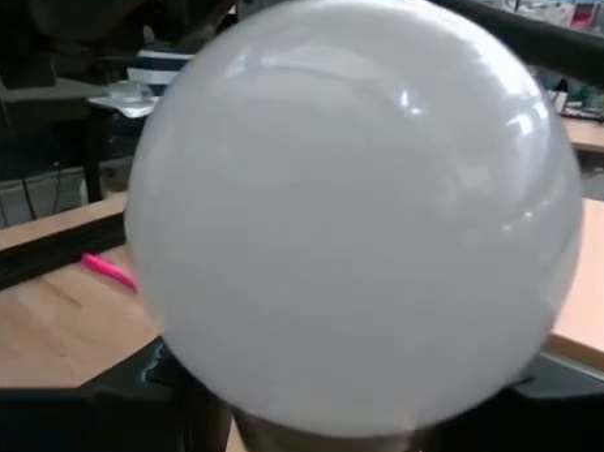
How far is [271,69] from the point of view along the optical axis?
2.22 inches

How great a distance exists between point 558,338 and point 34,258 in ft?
2.342

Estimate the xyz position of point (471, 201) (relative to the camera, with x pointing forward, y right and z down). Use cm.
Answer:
(5.5, 2.1, -0.3)

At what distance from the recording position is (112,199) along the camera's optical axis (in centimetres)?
81.1

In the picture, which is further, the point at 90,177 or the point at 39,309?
the point at 90,177

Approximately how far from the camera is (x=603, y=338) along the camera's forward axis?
566 millimetres

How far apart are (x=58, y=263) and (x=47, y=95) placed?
0.425 meters

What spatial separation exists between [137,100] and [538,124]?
2351 mm

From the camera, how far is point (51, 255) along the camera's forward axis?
1.883ft

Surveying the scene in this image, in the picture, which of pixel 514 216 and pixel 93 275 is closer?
pixel 514 216

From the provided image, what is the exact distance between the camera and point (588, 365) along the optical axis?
21.47 inches

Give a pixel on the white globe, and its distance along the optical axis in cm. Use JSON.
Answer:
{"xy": [354, 206], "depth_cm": 5.4}

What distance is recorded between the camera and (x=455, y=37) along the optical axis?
57 millimetres

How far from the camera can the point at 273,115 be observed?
0.179ft

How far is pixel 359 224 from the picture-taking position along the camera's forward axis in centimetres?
5.4

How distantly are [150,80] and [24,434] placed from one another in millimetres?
2435

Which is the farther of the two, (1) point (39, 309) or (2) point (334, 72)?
(1) point (39, 309)

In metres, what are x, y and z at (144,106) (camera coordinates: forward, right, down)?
(2.123, -0.813, -0.617)
